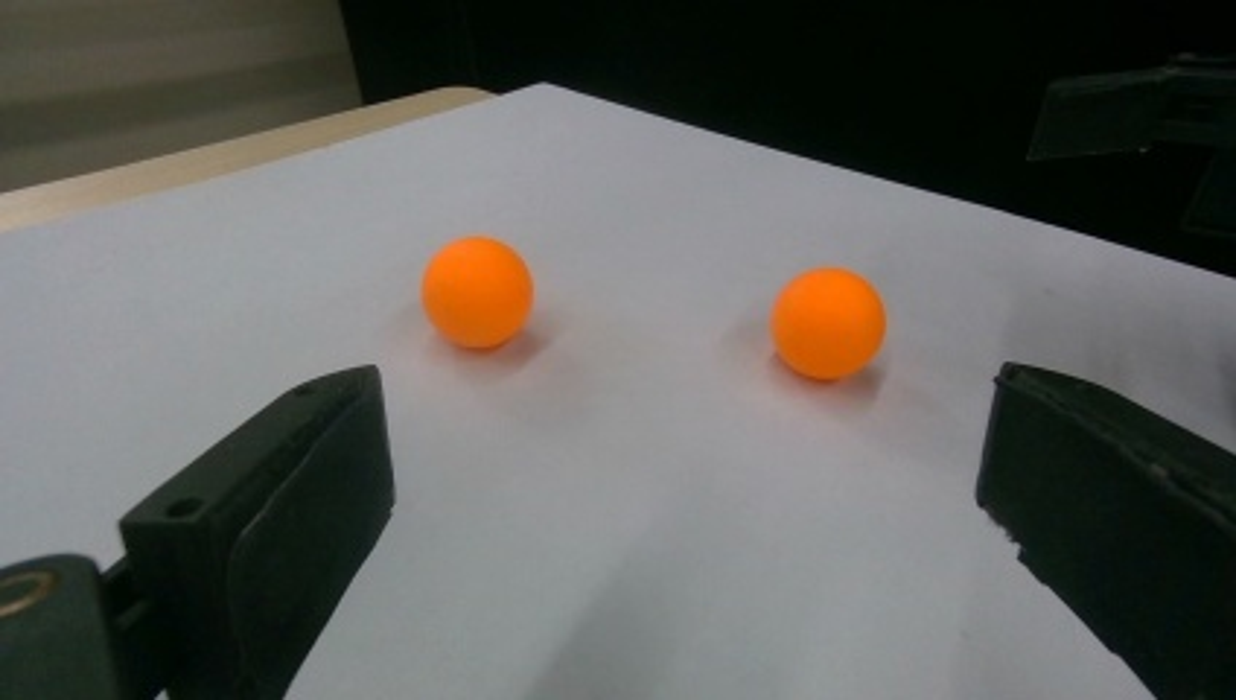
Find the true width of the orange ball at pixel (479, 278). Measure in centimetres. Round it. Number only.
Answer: 4
